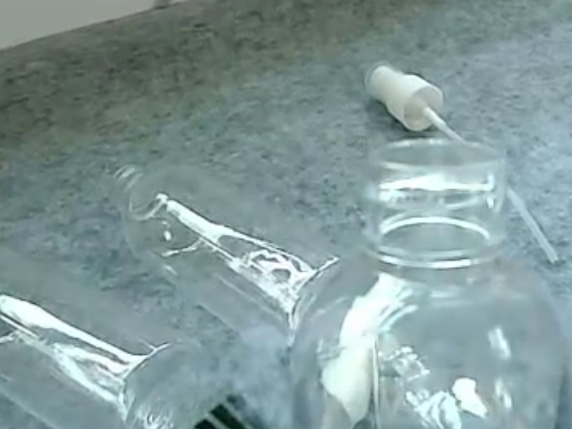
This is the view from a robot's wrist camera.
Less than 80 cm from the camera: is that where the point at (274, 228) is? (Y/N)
Y
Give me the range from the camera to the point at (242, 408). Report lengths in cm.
11.7
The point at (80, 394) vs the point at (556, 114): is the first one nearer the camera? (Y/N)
Y
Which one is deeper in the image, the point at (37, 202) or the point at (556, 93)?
point at (556, 93)
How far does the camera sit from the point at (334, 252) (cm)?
29.9
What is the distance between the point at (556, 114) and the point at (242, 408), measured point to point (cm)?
33.9
